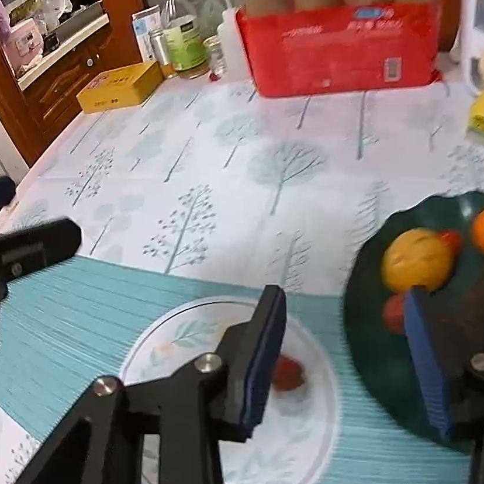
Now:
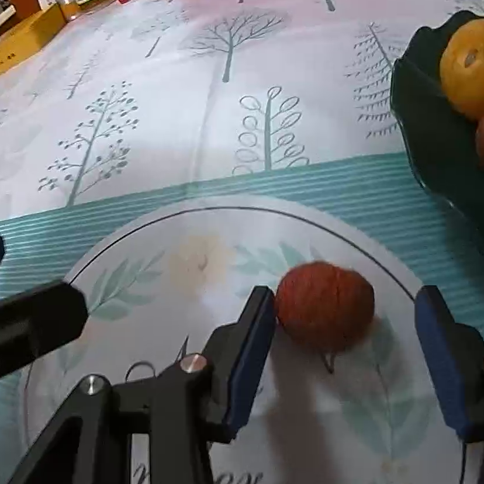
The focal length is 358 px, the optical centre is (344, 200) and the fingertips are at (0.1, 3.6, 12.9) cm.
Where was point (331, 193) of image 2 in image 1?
[309, 315]
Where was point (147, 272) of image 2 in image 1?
[208, 329]
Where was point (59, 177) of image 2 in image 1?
[159, 249]
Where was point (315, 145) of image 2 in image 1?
[309, 283]
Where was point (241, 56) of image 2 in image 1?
[286, 194]
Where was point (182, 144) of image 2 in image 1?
[238, 256]
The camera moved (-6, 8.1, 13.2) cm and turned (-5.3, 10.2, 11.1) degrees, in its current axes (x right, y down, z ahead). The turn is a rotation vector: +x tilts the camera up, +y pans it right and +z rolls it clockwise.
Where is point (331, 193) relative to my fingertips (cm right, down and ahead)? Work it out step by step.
Same point in image 1: (309, 315)
Lens distortion: too large to triangulate
Depth ≈ 15.8 cm
Right of the camera = (x − centre x) × depth ÷ focal length = (331 − 344) × 15.8 ÷ 358 = -0.6 cm
Down from the camera = (y − centre y) × depth ÷ focal length = (193 − 200) × 15.8 ÷ 358 = -0.3 cm
Offset = (right, down, depth) − fingertips = (-0.6, -0.3, 15.8) − (0.1, 3.6, 12.9) = (-0.7, -3.9, 2.9) cm
If I closed now, would that point be between the fingertips? no
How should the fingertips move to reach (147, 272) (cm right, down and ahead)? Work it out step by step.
Same point in image 1: (208, 329)
Lens distortion: too large to triangulate
Depth ≈ 13.8 cm
Right of the camera ≈ -8.7 cm
Down from the camera ≈ 3.2 cm
Offset = (right, down, depth) − fingertips = (-8.7, 3.2, 13.8) − (0.1, 3.6, 12.9) = (-8.8, -0.4, 0.9) cm
If I closed now, would that point be between the fingertips? no
